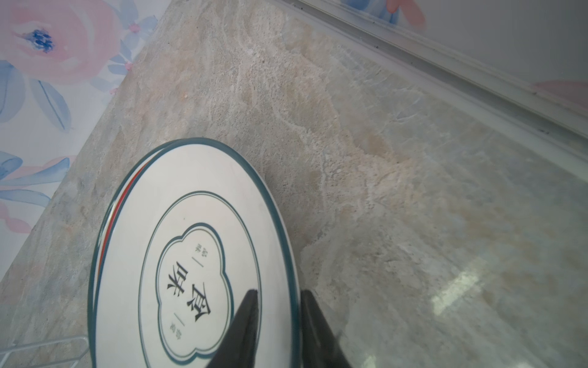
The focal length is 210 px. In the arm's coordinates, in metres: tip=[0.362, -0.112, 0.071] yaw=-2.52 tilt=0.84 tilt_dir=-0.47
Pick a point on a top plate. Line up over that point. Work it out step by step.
Top plate: at (193, 244)
Spot straight below the gripper: (313, 279)
Error right in the image ≈ -0.086 m
Error up in the image ≈ 0.024 m
Image right, in the arm's axes = (cos(yaw), sin(yaw)) = (cos(-2.52), sin(-2.52)) = (-0.813, -0.582)
Image up, in the arm's axes = (-sin(yaw), cos(yaw)) = (0.582, -0.813)
Move = error right · image right + error up · image up = -0.086 · (-0.813, -0.582) + 0.024 · (0.582, -0.813) = (0.084, 0.031) m
Target = tip + move = (0.362, -0.112) + (0.084, 0.031) = (0.446, -0.081) m
Length of the move = √(0.084² + 0.031²) = 0.090 m
Lined up to begin with (within 0.02 m)? 0.090 ≥ 0.02, so no
